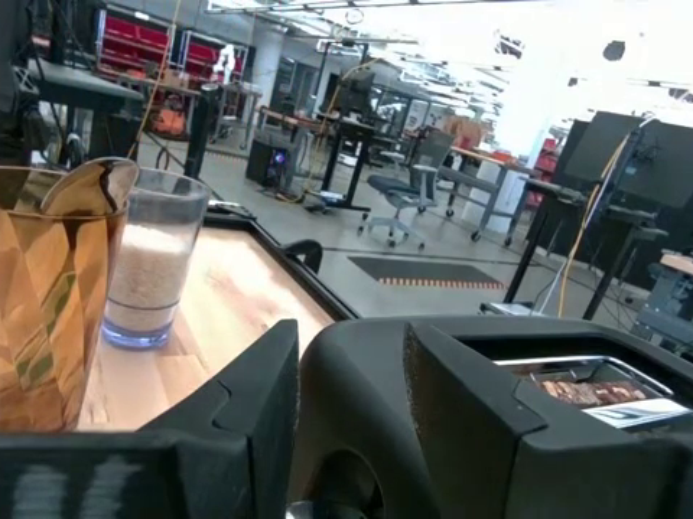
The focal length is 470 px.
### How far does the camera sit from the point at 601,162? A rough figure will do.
Measured from the camera, the point at 601,162 is 2.9 meters away.

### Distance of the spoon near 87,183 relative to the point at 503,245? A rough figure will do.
Taking depth into account, the point at 503,245 and the spoon near 87,183 are 6.0 meters apart.

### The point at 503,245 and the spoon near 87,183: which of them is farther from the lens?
Seen from the camera, of the point at 503,245 and the spoon near 87,183 the further one is the point at 503,245.

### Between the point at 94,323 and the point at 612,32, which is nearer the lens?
In the comparison between the point at 612,32 and the point at 94,323, the closer to the camera is the point at 94,323.

